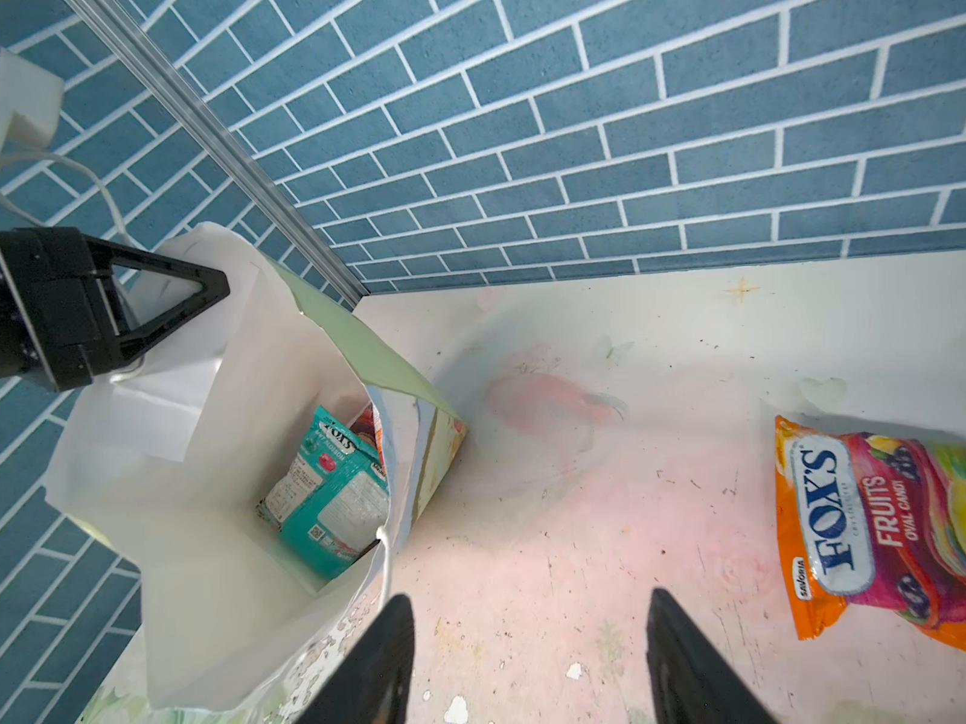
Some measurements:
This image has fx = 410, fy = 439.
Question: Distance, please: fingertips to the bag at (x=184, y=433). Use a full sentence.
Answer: Measured at the fingertips, my distance to the bag at (x=184, y=433) is 0.285 m.

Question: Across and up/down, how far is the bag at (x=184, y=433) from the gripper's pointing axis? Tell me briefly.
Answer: Shift 0.222 m to the left and 0.064 m down.

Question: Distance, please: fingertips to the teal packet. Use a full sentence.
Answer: Measured at the fingertips, my distance to the teal packet is 0.331 m.

